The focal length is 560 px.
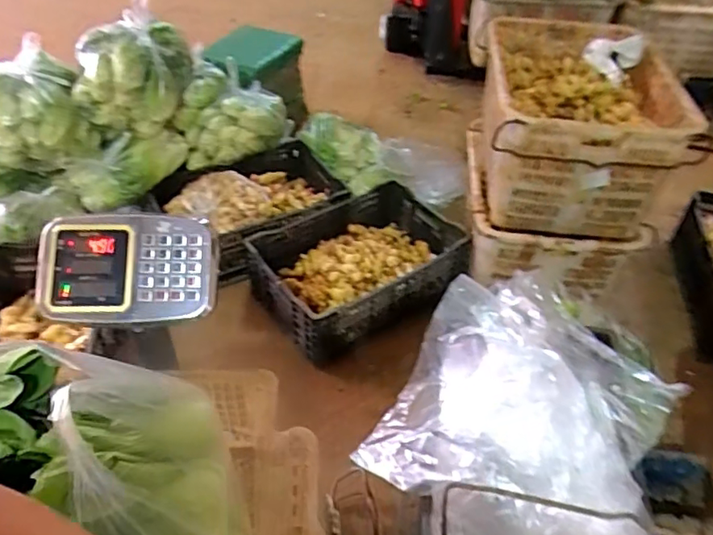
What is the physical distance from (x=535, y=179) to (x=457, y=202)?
72.9 centimetres

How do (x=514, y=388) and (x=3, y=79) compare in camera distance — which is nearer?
(x=514, y=388)

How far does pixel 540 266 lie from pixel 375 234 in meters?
0.568

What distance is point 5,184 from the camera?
1.677 meters

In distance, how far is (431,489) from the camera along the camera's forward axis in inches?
38.61

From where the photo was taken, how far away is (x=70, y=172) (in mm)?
1724

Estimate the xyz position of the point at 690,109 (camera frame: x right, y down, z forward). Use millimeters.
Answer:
(802, -381, 1347)

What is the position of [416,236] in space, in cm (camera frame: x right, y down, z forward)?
(20.6, -10.7, 192.1)

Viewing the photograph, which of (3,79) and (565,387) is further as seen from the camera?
(3,79)

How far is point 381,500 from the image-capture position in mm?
1294

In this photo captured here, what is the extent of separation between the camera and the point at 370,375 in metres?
1.590

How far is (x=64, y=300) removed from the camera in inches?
30.11

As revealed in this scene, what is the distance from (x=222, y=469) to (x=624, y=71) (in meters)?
1.553

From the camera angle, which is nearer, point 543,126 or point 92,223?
point 92,223

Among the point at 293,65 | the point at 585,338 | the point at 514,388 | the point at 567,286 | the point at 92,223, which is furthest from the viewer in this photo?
the point at 293,65

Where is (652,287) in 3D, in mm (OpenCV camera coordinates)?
(979, 65, 1855)

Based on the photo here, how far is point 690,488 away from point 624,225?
0.660m

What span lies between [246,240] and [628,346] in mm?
1088

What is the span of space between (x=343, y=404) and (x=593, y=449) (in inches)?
28.24

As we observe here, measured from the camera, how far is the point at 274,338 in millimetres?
1764

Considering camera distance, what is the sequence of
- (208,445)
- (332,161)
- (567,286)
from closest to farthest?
1. (208,445)
2. (567,286)
3. (332,161)

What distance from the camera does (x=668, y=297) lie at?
5.922 feet

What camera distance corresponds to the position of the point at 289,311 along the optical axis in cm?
156.3
